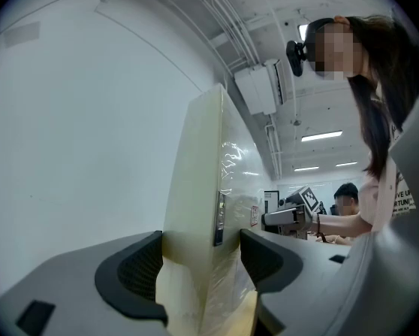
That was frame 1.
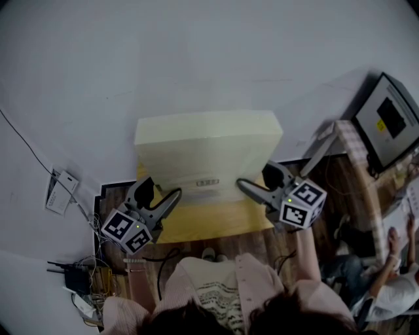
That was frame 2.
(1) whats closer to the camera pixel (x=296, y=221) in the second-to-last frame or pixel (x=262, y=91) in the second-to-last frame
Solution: Pixel (x=296, y=221) in the second-to-last frame is in front.
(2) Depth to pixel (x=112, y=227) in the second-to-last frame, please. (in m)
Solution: 0.34m.
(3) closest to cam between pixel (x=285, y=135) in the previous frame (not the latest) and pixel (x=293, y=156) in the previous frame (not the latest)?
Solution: Pixel (x=285, y=135) in the previous frame (not the latest) is closest.
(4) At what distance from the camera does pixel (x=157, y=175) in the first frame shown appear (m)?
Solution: 0.57m, roughly.
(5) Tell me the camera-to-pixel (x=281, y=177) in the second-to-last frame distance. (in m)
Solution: About 5.73m.
